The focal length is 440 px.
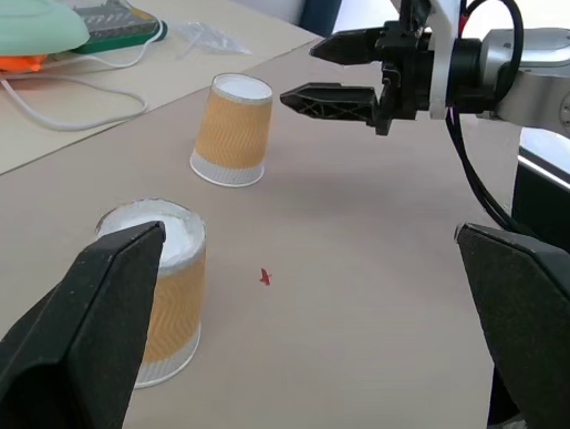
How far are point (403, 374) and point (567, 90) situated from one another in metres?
0.216

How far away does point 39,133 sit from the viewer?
38.2cm

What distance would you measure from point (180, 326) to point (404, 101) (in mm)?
229

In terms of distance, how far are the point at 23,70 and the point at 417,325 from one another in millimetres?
427

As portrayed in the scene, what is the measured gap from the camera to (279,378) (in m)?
0.258

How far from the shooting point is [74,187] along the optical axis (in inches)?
13.41

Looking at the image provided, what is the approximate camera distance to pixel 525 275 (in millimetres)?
78

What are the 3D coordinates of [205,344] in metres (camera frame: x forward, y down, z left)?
(0.264, 0.078, 0.048)

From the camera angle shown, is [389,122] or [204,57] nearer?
[389,122]

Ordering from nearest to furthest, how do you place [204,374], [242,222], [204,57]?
[204,374] → [242,222] → [204,57]

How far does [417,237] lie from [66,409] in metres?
0.370

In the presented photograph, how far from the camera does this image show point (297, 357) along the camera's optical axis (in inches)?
10.72

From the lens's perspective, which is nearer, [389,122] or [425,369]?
[425,369]

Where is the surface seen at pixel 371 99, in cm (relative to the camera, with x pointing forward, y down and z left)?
(34.2, -9.0, -6.7)

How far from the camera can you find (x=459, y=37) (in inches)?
12.36

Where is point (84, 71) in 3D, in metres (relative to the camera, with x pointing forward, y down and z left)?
(0.492, -0.164, 0.230)

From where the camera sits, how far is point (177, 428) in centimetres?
22.2

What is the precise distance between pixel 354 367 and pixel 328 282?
2.79 inches

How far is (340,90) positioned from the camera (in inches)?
13.88

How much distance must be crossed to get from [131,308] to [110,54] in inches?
21.57

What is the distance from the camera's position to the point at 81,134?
395mm

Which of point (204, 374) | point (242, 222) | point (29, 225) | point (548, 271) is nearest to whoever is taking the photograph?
point (548, 271)
